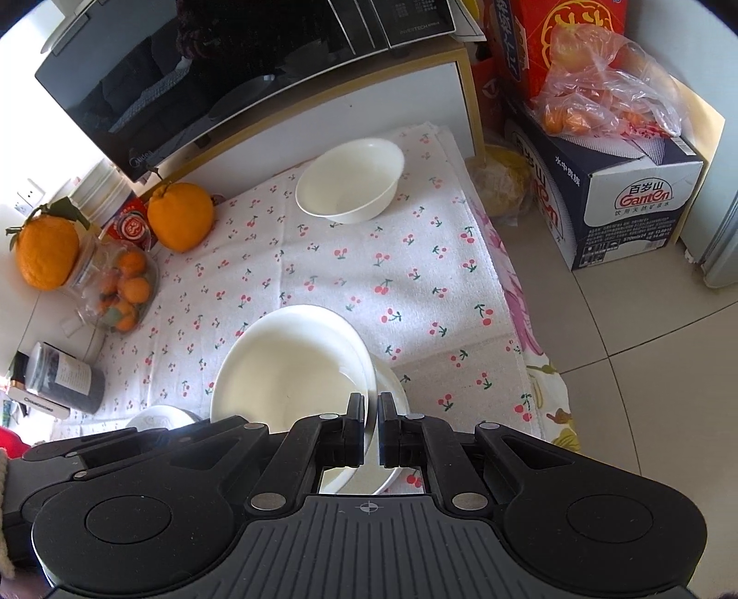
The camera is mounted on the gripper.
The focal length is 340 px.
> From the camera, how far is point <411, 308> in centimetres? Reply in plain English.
The scene depth at point <411, 308> is 27.3 cm.
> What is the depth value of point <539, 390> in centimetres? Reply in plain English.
The distance between the lens and point <539, 390> is 21.7 cm.
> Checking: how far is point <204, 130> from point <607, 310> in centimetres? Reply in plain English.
distance from point <204, 130> to point <607, 310> is roughly 67.5 cm
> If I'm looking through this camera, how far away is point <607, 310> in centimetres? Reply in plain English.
From where the picture was taken, point <607, 310> is about 50.4 cm away.
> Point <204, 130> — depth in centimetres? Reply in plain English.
The camera is separated from point <204, 130> by 33.4 cm.
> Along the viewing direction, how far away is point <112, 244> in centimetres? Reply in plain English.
The camera sees point <112, 244> at a depth of 37.1 cm.
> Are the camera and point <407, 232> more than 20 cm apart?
yes
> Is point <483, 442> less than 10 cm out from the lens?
yes
